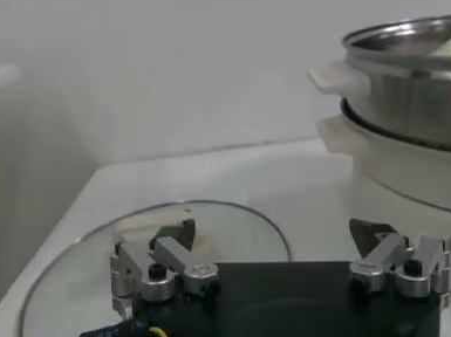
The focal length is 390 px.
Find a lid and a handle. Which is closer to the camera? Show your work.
Lid: at (68, 309), depth: about 38.8 cm
Handle: at (339, 80), depth: about 35.2 cm
Compare the depths: 35.2 < 38.8
Closer: handle
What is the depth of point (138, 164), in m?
0.719
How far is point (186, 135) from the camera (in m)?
0.727
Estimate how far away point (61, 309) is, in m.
0.389
